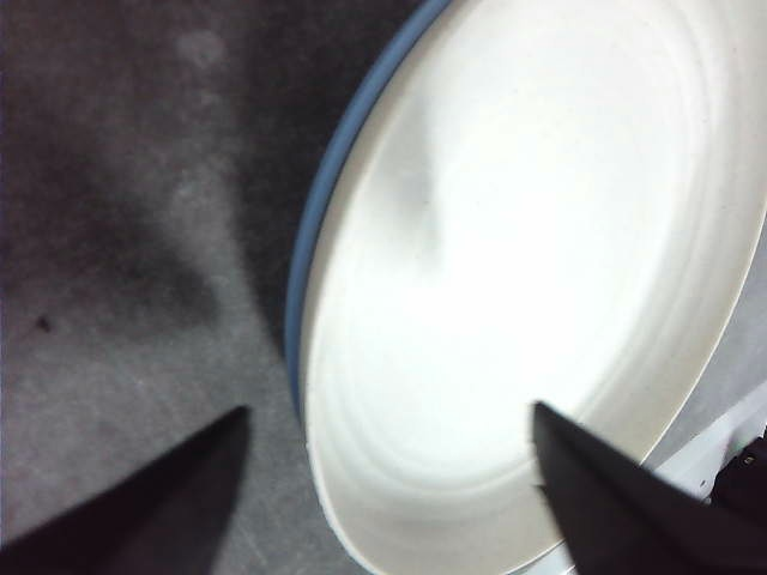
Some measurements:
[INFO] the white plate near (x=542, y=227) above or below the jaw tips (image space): above
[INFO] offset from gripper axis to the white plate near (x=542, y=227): 5cm right and 3cm up
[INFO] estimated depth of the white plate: 18cm
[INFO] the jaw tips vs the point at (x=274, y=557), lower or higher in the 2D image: higher
